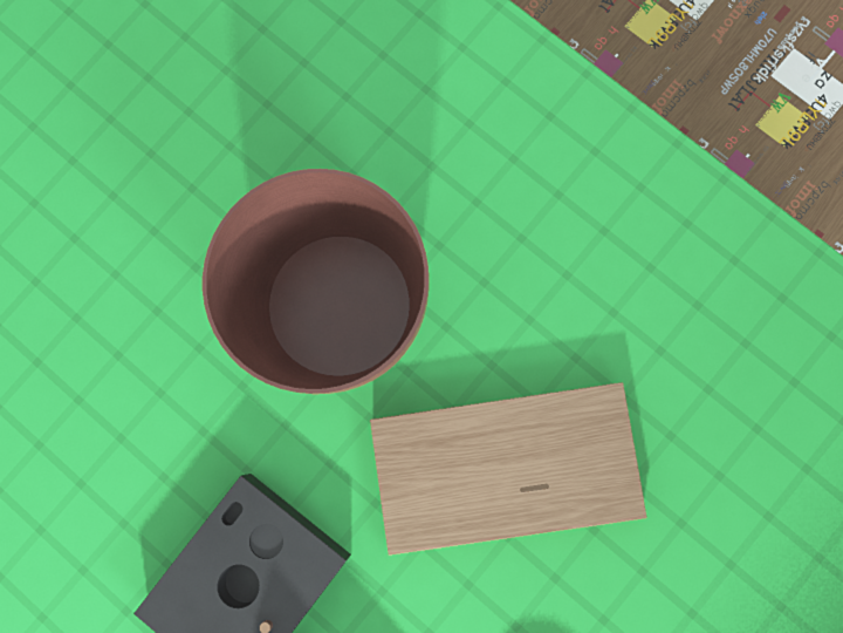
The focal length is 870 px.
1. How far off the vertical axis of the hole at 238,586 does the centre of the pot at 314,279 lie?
24.6 cm
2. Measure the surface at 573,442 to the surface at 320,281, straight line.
25.9 cm
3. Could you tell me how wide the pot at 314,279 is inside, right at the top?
16.1 cm
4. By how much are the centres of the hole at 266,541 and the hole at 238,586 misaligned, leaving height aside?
4.2 cm
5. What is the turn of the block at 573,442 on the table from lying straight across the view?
8°
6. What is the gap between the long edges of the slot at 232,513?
1.2 cm
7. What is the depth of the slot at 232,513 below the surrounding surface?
1.4 cm
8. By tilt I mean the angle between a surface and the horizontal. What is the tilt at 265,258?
78°
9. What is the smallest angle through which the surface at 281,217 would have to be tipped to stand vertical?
9°
